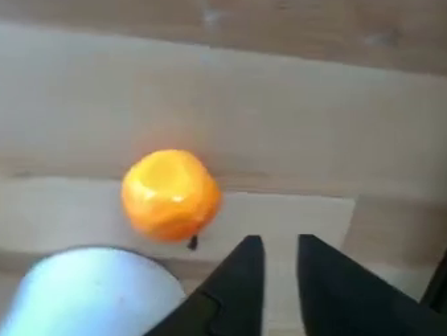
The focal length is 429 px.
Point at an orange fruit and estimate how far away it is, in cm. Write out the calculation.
Location: (171, 193)
Edges: (122, 196), (221, 196)
Size in pixels = 221 - 122 = 99 px
Real size ≈ 3.2 cm
Depth = focal length × real size / size in pixels = 429 × 3.2 / 99 = 13.9 cm
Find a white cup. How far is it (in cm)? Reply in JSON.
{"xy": [90, 298], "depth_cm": 15.0}
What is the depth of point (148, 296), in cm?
15.8
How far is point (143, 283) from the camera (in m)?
0.16
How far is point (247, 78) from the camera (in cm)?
14.5
